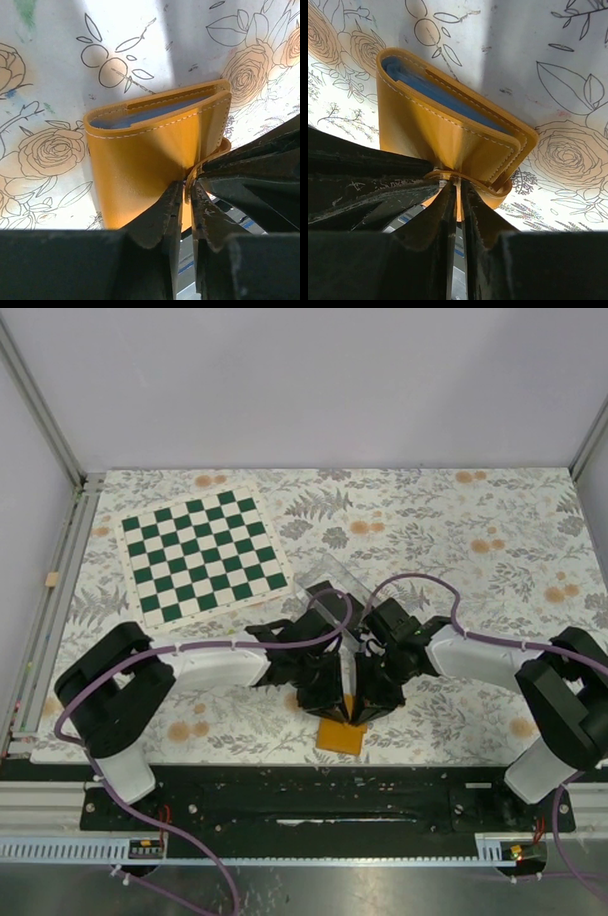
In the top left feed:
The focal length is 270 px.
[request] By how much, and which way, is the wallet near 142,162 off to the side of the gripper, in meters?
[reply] 0.019 m to the left
